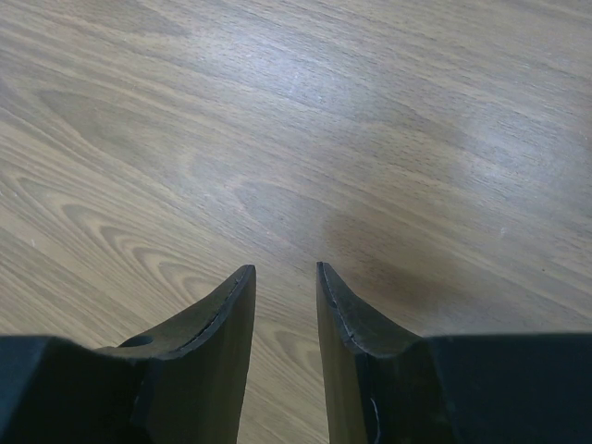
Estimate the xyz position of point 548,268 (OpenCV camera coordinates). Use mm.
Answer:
(110, 19, 158)

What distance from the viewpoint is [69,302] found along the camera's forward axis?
0.267 m

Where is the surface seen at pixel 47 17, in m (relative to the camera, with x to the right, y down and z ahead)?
(-0.157, -0.130, 0.226)

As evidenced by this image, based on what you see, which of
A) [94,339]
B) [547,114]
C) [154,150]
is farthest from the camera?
[94,339]

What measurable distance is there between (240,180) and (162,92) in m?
0.070

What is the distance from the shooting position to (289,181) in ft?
0.628

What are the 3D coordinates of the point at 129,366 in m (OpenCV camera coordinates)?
(-0.020, 0.017, 0.044)

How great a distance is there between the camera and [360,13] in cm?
16.6

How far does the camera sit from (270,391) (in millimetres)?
220

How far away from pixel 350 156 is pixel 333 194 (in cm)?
2.0

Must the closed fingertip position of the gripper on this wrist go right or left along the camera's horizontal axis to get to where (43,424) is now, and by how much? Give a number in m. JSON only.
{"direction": "left", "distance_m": 0.018}

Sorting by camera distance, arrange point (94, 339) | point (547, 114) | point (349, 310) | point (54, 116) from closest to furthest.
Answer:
point (349, 310), point (547, 114), point (54, 116), point (94, 339)

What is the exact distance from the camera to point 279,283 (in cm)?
20.4

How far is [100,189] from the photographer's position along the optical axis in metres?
0.236

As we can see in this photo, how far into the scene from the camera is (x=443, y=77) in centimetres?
15.9

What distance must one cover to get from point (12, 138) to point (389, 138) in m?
0.260

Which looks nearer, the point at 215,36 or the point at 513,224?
the point at 513,224

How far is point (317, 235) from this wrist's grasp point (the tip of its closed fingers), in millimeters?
47

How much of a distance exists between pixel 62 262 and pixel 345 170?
0.217 m

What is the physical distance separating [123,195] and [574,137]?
0.239 m

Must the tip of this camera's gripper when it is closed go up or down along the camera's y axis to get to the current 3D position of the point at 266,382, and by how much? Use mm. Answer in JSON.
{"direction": "down", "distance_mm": 76}

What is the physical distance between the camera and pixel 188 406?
0.201 feet

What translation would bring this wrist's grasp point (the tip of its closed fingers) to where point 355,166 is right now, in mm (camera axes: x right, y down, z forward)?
(33, -48, 29)

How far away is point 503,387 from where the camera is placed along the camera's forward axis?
0.031m

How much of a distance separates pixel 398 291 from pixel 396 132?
0.254ft

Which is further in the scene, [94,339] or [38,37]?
[94,339]
